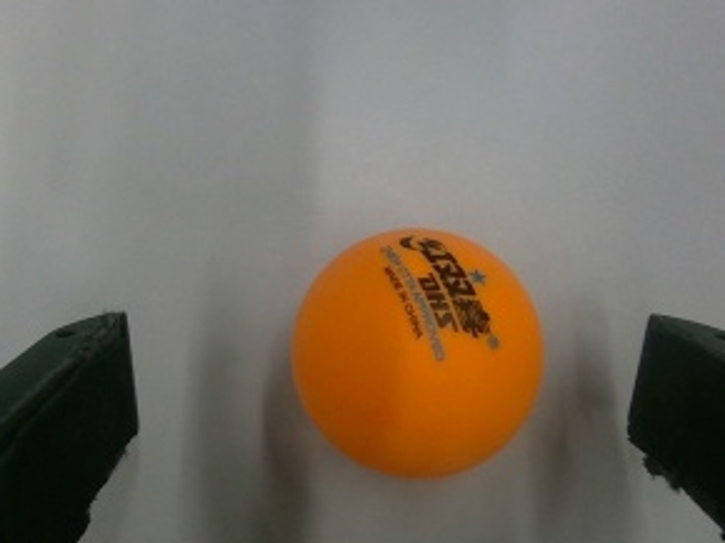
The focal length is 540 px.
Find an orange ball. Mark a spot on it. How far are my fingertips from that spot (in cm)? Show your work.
Where the fingertips would meet: pixel (381, 336), depth ≈ 11.4 cm
Orange ball: pixel (418, 356), depth ≈ 7.1 cm
Forward = object depth - fingertip depth = 7.1 - 11.4 = -4.3 cm
Right of the fingertips ≈ 0.1 cm
Down from the fingertips ≈ 0.0 cm
Straight-line distance = sqrt(forward^2 + right^2 + down^2) = sqrt((-4.3)^2 + 0.1^2 + 0.0^2) = 4.3 cm
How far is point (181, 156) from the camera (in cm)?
12.3
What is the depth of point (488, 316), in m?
0.073
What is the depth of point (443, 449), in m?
0.076
